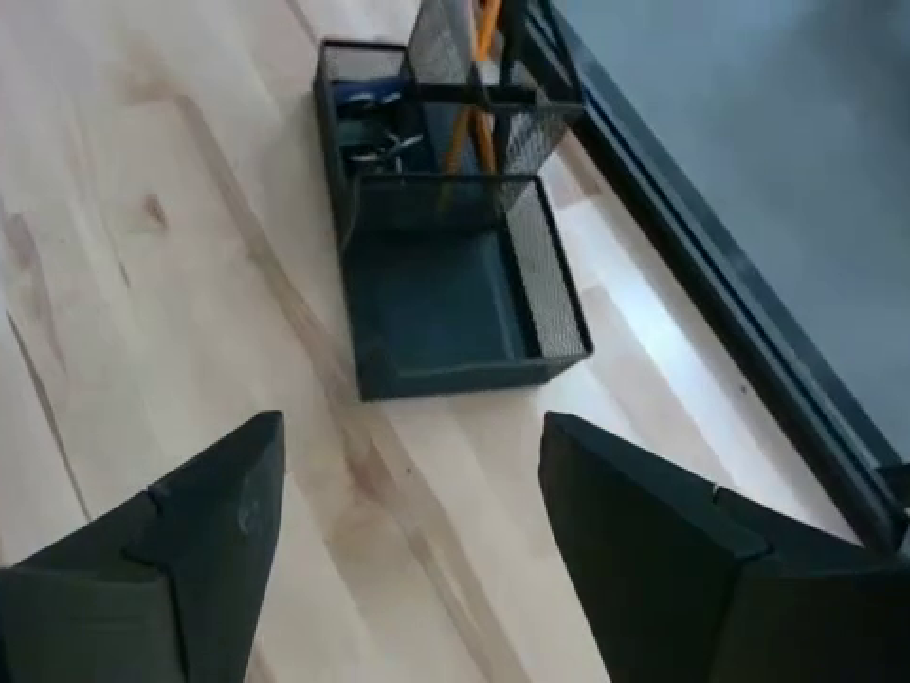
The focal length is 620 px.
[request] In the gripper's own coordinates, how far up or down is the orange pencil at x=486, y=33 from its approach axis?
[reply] up by 93 millimetres
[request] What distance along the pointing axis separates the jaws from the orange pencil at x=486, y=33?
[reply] about 252 millimetres
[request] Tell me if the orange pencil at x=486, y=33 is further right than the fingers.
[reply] yes
